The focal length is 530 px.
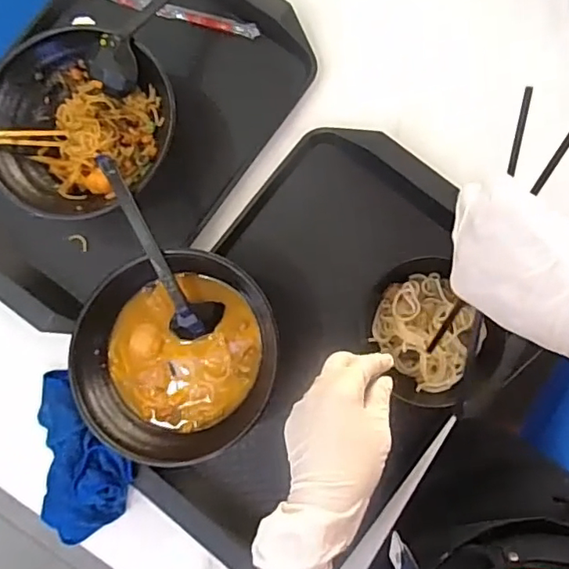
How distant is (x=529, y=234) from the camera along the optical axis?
10.36 inches

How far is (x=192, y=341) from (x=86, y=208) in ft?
0.56

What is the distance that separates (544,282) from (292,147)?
1.202 feet

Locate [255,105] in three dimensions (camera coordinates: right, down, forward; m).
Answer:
(-0.028, -0.203, 0.584)

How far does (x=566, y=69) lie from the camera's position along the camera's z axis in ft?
1.67

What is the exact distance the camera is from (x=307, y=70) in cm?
56.7

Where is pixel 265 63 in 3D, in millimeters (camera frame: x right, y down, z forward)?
(-17, -251, 580)

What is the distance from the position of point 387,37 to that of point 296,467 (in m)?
0.44

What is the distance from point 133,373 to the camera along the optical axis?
1.840 ft

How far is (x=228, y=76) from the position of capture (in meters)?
0.59

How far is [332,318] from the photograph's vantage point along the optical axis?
574 mm

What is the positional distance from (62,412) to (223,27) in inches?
17.39

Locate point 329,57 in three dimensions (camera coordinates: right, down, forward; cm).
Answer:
(5.2, -25.3, 55.9)

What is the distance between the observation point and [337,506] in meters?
0.36

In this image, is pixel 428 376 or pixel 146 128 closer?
pixel 428 376

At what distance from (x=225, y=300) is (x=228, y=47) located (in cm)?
28.4

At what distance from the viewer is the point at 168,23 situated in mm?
593

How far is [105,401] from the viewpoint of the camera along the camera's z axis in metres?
0.55

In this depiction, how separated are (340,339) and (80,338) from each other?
0.25 m
